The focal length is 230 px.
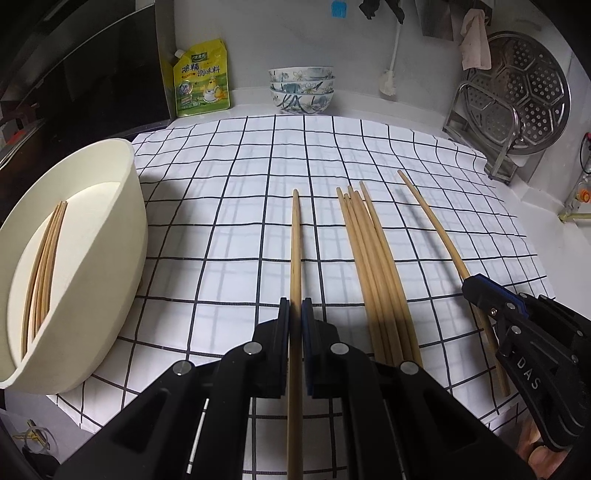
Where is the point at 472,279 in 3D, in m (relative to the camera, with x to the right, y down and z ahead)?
(0.131, 0.024, 0.128)

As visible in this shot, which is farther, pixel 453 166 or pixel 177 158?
pixel 453 166

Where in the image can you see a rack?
[516,93]

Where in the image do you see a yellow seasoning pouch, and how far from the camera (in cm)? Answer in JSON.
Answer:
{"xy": [201, 82], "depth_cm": 35.8}

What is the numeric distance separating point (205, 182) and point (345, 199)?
158mm

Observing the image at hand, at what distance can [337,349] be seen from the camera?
76 millimetres

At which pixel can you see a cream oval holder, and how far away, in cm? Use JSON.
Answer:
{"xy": [122, 236], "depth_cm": 11.5}

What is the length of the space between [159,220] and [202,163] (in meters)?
0.10

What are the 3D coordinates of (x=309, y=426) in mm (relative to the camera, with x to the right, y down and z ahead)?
(8, 107, 104)

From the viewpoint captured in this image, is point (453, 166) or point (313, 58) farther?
point (313, 58)

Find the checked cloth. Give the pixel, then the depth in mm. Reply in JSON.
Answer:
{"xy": [229, 206], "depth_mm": 215}

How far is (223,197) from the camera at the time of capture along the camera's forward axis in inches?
8.81

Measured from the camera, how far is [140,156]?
0.28 metres

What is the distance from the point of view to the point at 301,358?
110 mm

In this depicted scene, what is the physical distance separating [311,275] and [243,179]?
14.0cm

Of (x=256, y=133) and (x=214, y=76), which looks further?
(x=214, y=76)

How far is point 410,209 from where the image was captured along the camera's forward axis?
8.95 inches

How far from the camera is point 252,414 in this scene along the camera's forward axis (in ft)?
0.35

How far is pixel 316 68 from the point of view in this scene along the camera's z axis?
0.27 metres

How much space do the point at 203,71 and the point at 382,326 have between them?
1.784 feet

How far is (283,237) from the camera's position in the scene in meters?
0.19
